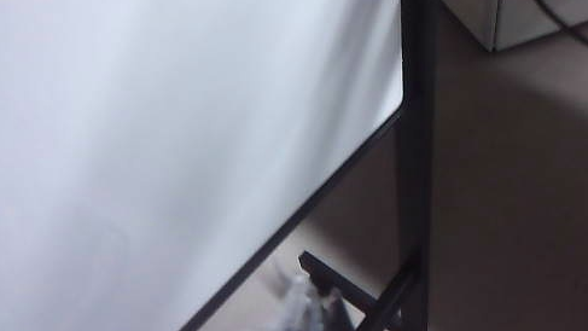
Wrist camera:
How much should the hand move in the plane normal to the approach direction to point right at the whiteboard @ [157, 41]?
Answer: left: 4.0 inches, then down: 1.4 inches
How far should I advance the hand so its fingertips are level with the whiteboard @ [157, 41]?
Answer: 7.6 inches
